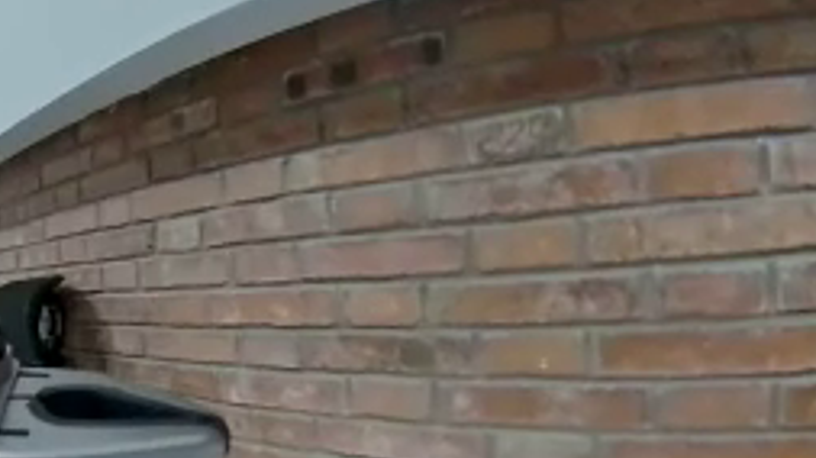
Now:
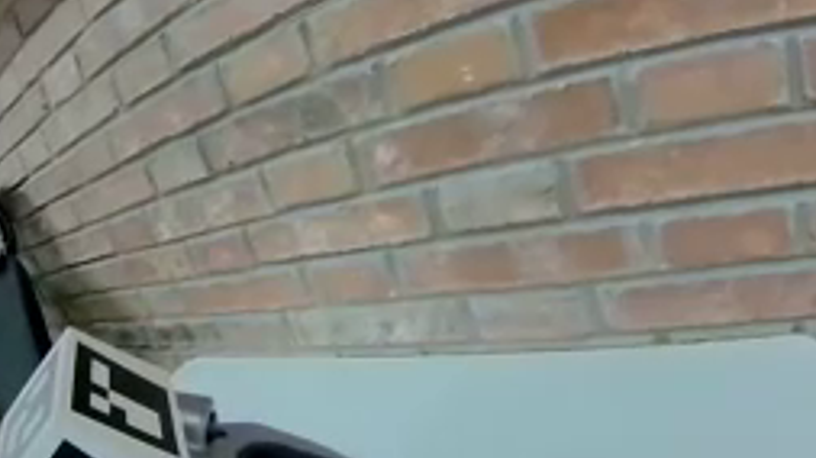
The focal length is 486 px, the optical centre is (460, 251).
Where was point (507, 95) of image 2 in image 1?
[569, 384]
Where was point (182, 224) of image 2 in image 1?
[254, 394]
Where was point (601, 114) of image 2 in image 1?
[634, 413]
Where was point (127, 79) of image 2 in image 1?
[247, 263]
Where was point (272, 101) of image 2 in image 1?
[378, 333]
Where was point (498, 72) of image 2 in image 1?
[566, 367]
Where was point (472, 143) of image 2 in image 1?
[534, 411]
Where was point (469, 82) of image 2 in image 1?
[543, 368]
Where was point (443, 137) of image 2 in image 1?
[512, 401]
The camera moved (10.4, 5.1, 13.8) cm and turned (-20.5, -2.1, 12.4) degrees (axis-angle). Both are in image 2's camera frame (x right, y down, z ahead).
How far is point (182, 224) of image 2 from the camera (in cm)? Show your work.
In image 1: (254, 394)
Lens distortion: too large to triangulate
Depth by eye ≈ 56.0 cm
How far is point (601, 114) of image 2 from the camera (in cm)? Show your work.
In image 1: (634, 413)
Lens distortion: too large to triangulate
Depth by eye ≈ 34.6 cm
